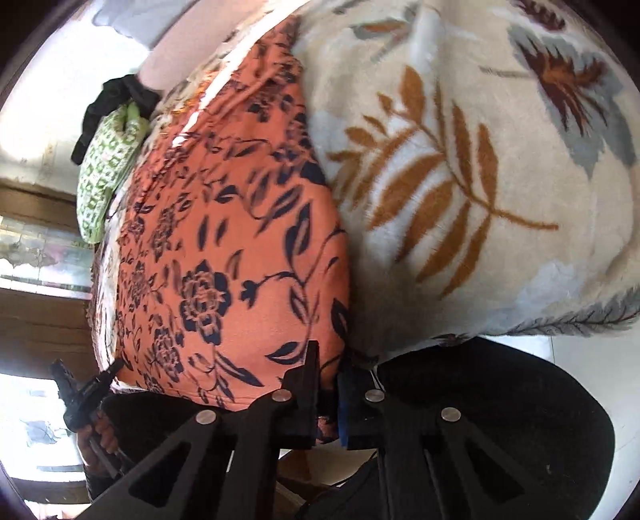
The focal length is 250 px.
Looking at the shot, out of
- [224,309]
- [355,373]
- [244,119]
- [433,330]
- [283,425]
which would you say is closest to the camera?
[283,425]

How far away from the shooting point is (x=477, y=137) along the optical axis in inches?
3.82

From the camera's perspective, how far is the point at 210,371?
0.648ft

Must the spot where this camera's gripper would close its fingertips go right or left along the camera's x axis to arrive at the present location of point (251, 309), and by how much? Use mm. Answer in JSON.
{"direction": "left", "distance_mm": 52}

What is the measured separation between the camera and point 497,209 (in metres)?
0.10

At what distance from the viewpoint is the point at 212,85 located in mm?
290

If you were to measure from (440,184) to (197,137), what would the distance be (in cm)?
30.9

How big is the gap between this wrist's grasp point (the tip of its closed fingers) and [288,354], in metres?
0.04

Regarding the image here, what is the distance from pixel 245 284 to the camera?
0.545ft

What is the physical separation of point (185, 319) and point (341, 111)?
224 millimetres

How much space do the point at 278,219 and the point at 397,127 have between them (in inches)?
3.59

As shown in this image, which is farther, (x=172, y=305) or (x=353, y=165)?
(x=172, y=305)

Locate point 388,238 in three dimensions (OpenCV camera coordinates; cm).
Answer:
(3.1, -2.1, 11.6)

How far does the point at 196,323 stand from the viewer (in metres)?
0.20

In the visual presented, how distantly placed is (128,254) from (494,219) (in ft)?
1.73

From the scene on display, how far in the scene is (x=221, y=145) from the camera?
21.8cm

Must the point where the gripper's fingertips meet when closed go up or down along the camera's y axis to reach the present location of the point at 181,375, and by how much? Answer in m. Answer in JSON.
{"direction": "down", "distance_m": 0.067}

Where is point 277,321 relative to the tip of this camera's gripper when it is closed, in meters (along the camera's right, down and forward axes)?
(-0.031, -0.012, 0.024)

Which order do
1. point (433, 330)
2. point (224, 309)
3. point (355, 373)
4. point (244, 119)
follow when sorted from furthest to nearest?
point (244, 119) > point (224, 309) > point (433, 330) > point (355, 373)

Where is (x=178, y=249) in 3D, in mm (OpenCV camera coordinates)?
(-152, -34, 223)

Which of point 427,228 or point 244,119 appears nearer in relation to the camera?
point 427,228

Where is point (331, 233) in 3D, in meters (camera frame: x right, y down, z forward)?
(0.003, -0.026, 0.127)

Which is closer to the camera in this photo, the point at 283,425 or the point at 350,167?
the point at 283,425

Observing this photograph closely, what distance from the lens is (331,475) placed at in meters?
0.56

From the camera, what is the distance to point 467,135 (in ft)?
0.33

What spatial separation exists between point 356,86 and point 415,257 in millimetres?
140

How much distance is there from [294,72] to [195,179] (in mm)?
155
